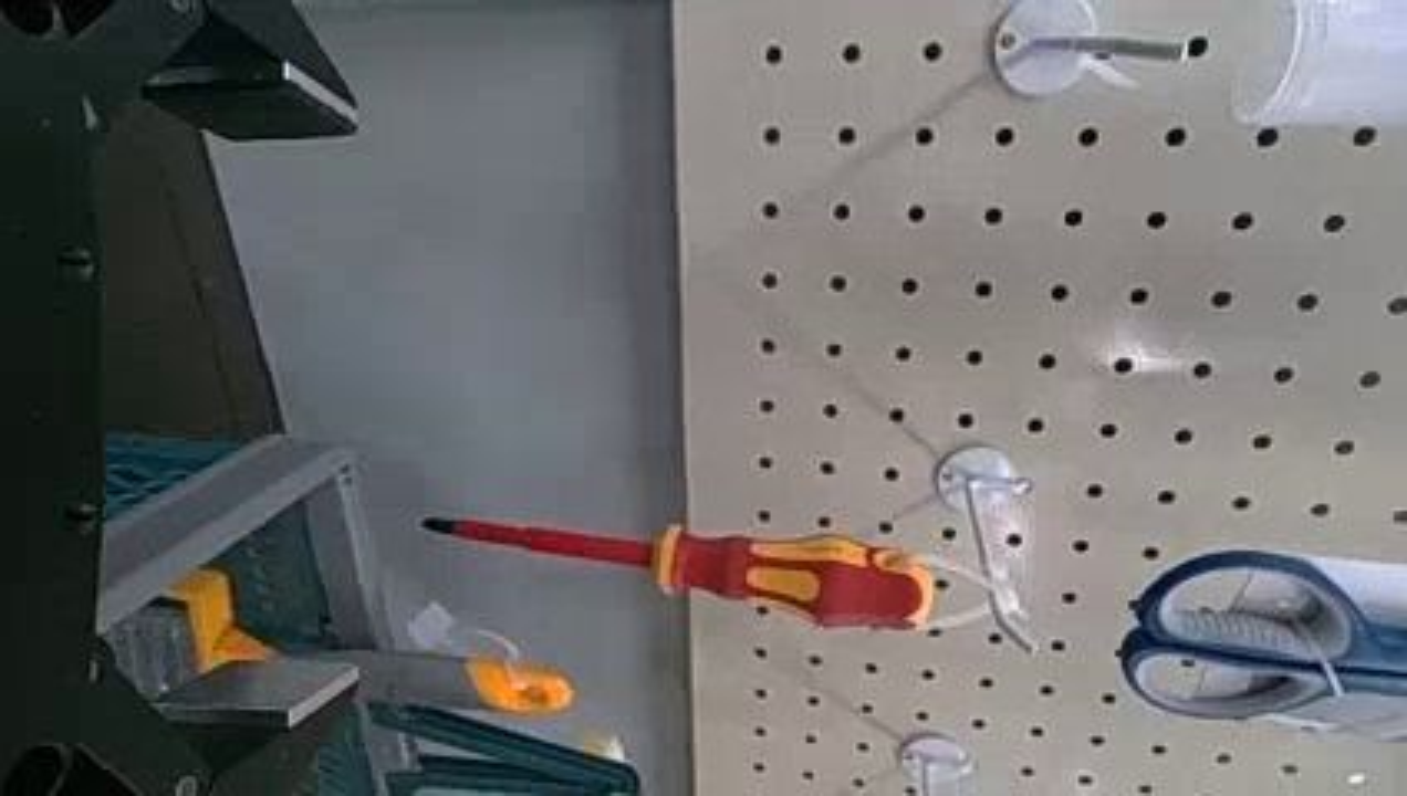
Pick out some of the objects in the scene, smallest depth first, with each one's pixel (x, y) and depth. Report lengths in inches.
clear plastic container: [1312, 61], 6.2 in
blue handled scissors: [1309, 641], 8.9 in
metal pegboard hook: [1040, 48], 9.8 in
orange handled tool: [827, 578], 9.8 in
beige pegboard: [1183, 323], 10.9 in
metal pegboard hook: [977, 482], 12.5 in

